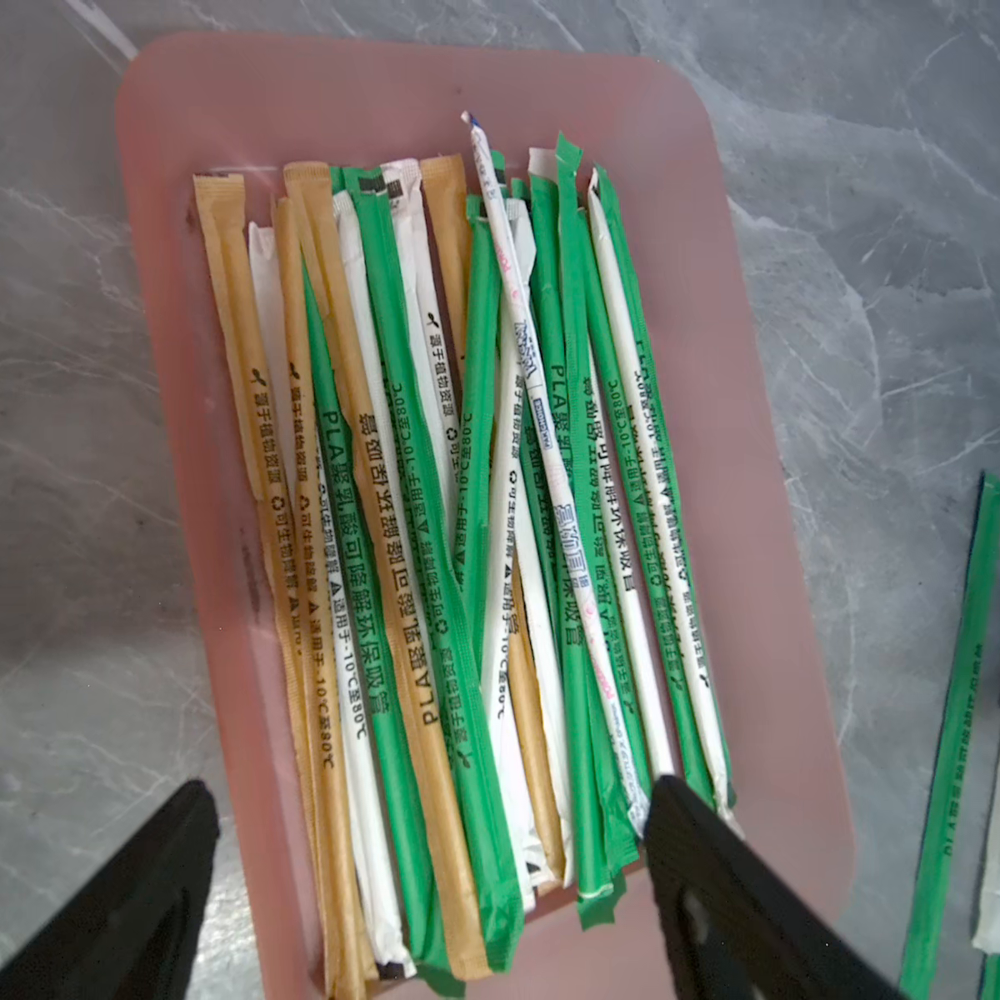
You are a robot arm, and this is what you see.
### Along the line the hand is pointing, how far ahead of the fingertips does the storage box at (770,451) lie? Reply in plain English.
Still 11.6 cm.

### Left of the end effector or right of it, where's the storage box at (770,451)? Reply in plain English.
From what I can see, right.

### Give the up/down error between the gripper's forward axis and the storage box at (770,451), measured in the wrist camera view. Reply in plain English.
Target offset 1.2 cm up.

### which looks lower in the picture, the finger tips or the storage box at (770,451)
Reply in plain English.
In the picture, the finger tips appear lower than the storage box at (770,451).

